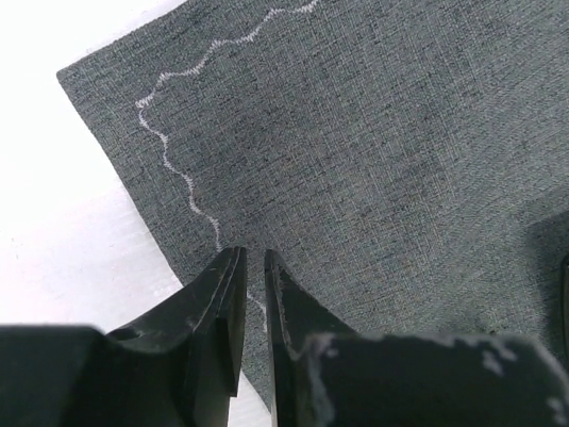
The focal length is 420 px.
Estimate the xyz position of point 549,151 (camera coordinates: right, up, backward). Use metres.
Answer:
(0.108, 0.025, -0.172)

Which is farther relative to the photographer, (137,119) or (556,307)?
(556,307)

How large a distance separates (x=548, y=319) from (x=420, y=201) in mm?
88

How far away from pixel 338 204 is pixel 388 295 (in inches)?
1.89

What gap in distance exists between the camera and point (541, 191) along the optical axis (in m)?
0.18

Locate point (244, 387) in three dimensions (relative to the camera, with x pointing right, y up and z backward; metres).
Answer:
(-0.019, -0.080, -0.191)

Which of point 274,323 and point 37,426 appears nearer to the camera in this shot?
point 37,426

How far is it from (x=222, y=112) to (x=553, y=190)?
0.14 meters

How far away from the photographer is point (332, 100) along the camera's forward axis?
15.4 cm

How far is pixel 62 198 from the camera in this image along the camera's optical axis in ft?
0.51

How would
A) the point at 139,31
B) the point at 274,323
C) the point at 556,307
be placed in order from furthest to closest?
the point at 556,307, the point at 139,31, the point at 274,323

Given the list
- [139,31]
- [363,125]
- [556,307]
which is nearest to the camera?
[139,31]

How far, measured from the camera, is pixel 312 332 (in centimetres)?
7.6

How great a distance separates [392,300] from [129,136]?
128 mm

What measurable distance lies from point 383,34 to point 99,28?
0.329 ft

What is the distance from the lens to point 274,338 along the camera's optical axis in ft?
0.24

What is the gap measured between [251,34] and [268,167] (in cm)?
4.8

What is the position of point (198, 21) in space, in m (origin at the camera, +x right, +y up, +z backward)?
(-0.029, 0.065, -0.139)

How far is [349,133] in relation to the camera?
0.16 m

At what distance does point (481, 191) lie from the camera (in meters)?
0.17

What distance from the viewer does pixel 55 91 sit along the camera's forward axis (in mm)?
144

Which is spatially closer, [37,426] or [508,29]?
[37,426]

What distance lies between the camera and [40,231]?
6.23 inches
